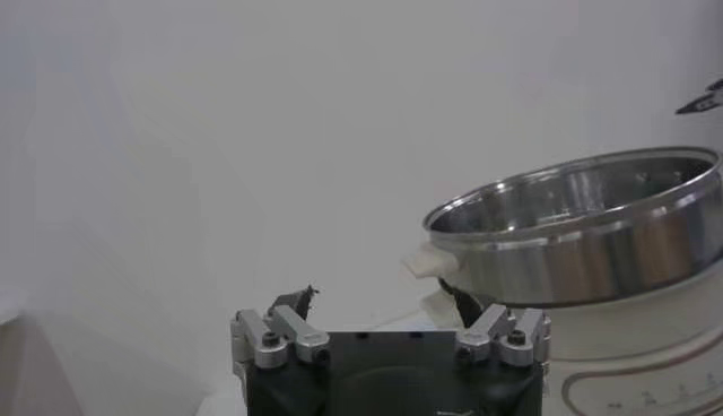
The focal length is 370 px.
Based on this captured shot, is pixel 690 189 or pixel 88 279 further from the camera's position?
pixel 88 279

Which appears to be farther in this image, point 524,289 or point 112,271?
point 112,271

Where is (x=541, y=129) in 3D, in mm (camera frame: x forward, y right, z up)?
(722, 348, 156)

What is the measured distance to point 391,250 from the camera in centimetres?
70.4

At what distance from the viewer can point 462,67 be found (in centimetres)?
68.2

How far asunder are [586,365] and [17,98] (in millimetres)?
802

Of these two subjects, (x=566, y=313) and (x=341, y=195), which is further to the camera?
(x=341, y=195)

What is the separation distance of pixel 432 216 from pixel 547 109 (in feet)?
1.408

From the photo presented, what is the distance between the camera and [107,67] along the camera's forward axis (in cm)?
57.3

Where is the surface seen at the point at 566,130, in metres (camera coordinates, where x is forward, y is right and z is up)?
(0.730, 0.402, 0.156)

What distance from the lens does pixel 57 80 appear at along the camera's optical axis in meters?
0.561

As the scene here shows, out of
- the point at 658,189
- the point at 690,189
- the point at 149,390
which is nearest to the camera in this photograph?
the point at 690,189

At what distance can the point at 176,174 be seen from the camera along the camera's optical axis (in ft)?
2.012

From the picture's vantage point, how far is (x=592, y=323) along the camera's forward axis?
0.953 feet

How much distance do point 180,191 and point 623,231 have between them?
60.8 centimetres

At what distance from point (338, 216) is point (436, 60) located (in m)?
0.334

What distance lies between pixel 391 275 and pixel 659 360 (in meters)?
0.458

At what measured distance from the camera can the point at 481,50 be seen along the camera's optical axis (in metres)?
0.684

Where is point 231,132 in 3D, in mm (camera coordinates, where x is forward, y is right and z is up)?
(622, -222, 129)

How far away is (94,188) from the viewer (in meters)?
0.590

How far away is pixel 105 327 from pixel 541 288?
675 millimetres

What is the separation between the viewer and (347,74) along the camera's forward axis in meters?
0.646

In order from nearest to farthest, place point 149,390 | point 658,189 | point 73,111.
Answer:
point 658,189 → point 73,111 → point 149,390
